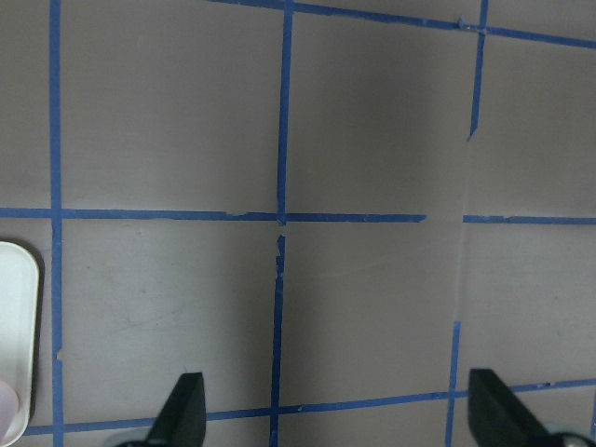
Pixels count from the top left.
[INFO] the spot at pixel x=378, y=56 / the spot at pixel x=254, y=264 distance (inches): 11.3
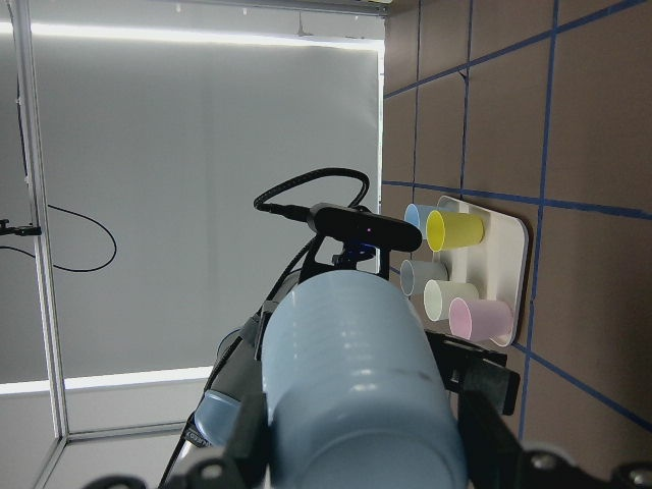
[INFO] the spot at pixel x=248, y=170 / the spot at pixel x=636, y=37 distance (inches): 47.1
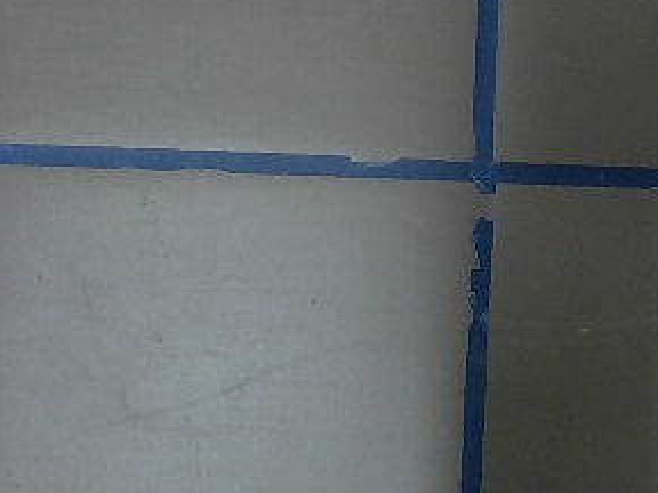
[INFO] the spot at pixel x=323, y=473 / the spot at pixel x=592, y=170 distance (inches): 7.7
